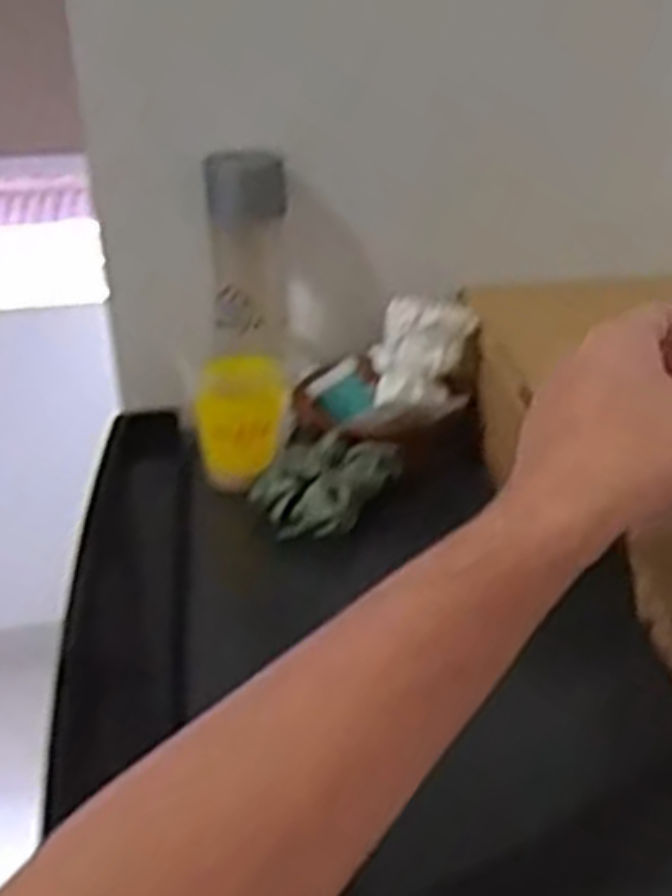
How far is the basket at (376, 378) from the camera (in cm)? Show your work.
Edge pixels: (298, 386), (471, 385)
Actual span ≈ 12.9 cm
Span in the image = √((471 - 298)² + (386 - 385)²) = 173 px
Focal length ≈ 1130 px
Depth = focal length × actual span / span in the image = 1130 × 12.9 / 173 = 84.3 cm
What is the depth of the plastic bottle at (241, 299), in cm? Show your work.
Edge pixels: (251, 150), (236, 491)
Actual span ≈ 24.9 cm
Span in the image = √((251 - 236)² + (491 - 150)²) = 341 px
Depth = focal length × actual span / span in the image = 1130 × 24.9 / 341 = 82.5 cm
